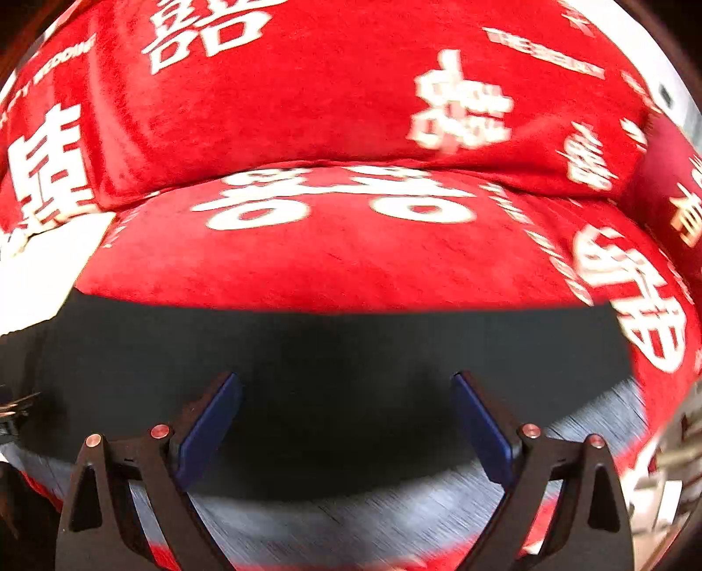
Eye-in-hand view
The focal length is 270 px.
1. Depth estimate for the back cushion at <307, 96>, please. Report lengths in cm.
30.0 cm
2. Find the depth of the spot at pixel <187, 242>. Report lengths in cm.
27.1 cm
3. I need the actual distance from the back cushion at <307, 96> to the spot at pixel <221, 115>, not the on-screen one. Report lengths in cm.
12.9 cm
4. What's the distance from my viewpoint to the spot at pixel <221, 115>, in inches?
11.8 in
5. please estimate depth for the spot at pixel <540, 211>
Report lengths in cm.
36.1 cm
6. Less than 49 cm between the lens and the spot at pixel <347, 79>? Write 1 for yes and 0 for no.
1
